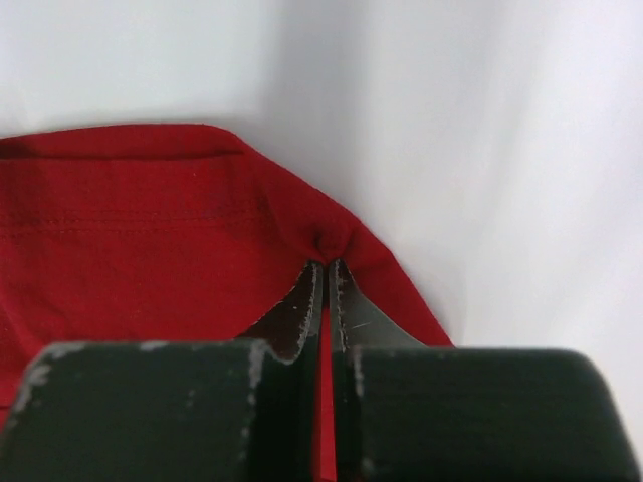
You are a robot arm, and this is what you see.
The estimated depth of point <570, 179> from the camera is 14.9 centimetres.
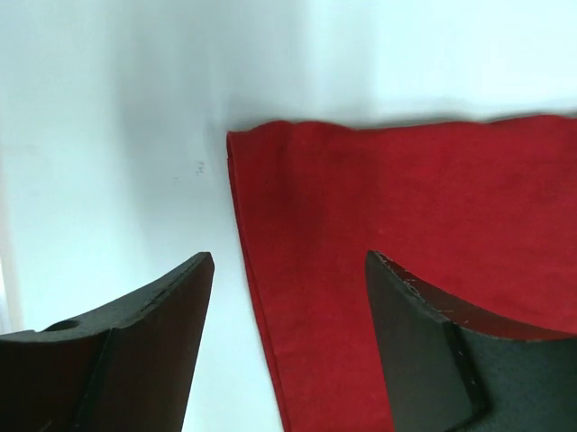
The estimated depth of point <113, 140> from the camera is 18.0 centimetres.
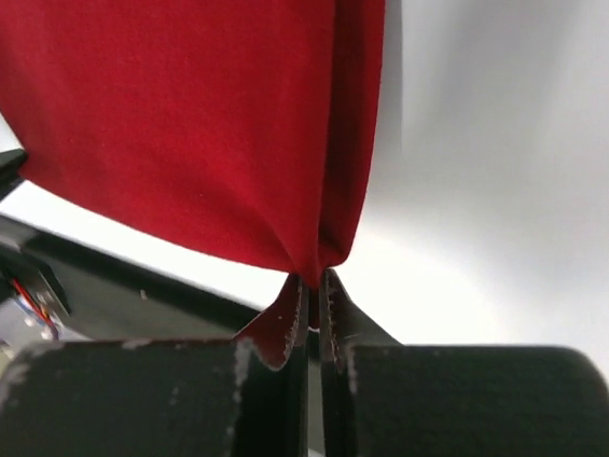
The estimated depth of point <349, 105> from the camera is 15.5 centimetres.
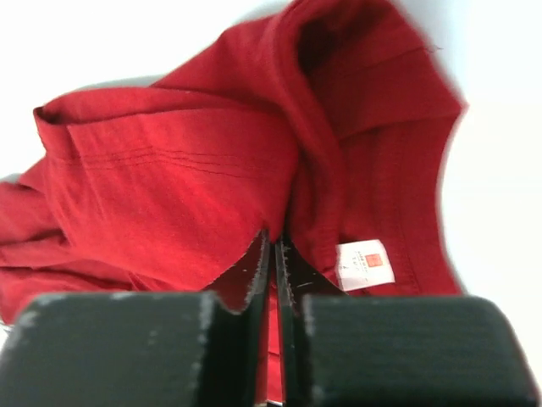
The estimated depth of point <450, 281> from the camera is 15.0 centimetres.
